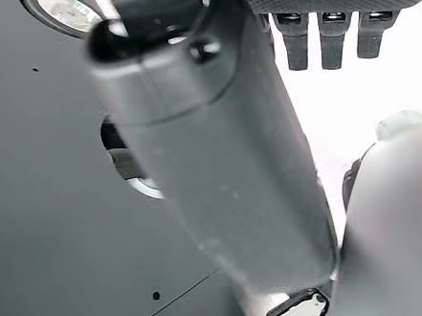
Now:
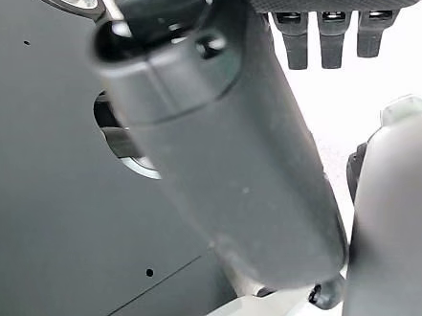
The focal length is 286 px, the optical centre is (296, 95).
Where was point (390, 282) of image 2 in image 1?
out of view
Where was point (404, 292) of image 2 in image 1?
out of view
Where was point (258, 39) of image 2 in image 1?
on the gripper
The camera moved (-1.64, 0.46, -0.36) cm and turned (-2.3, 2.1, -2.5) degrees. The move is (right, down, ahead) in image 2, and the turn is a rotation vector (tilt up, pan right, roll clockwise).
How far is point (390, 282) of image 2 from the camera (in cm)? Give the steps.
Match in image 1: out of view, so can't triangulate
Depth ≈ 8.6 cm
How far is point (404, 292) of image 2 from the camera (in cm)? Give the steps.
Match in image 1: out of view, so can't triangulate
Depth ≈ 8.2 cm
